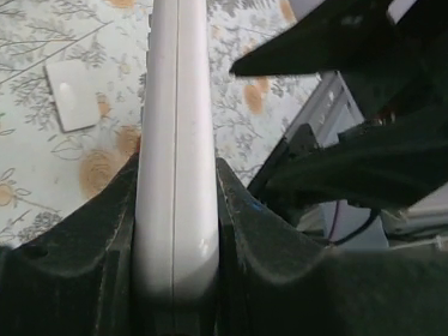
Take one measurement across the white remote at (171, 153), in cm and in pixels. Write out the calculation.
Actual span: about 1.6 cm
Opposite edges: (140, 153), (213, 153)
Span in pixels = 213 - 140 = 73 px
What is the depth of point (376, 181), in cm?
22.8
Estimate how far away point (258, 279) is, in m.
0.06
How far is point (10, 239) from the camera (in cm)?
27.1
